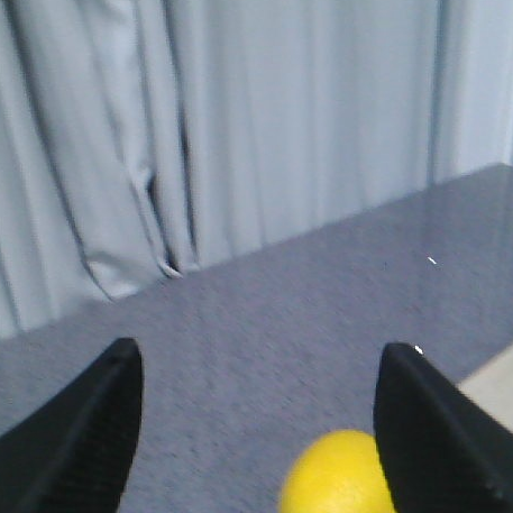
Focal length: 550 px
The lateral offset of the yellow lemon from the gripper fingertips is 4.2cm to the right.
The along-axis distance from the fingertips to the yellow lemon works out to 13.8cm.
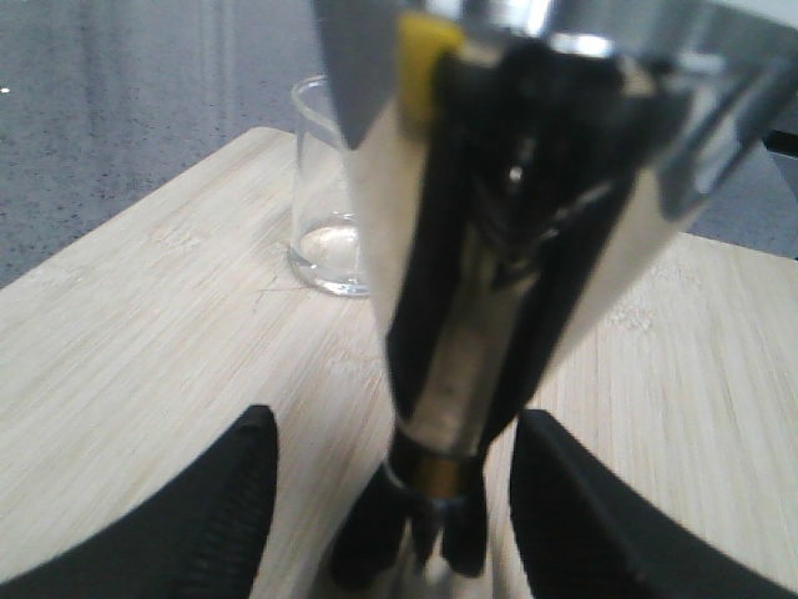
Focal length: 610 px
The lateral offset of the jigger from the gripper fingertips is 2.0cm to the right.
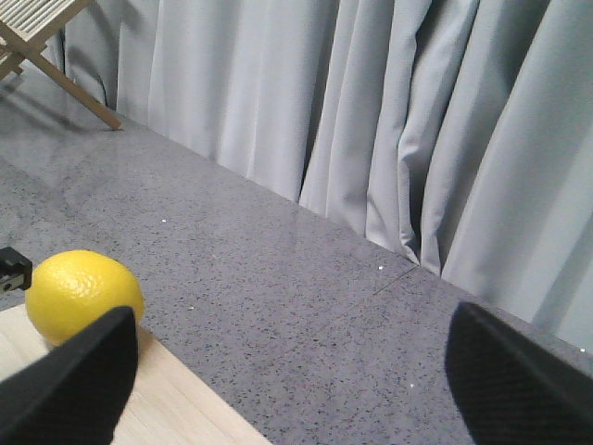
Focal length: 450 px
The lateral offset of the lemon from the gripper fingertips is 14.0cm to the left.
